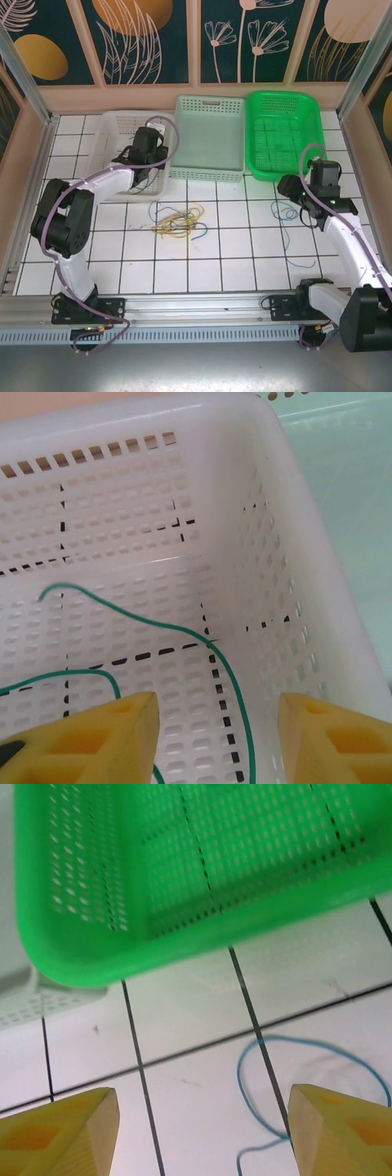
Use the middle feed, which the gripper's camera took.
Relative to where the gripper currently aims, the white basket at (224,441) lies 0.1 inches to the right and 2.6 inches up.
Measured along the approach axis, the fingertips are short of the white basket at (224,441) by 4.8 inches.
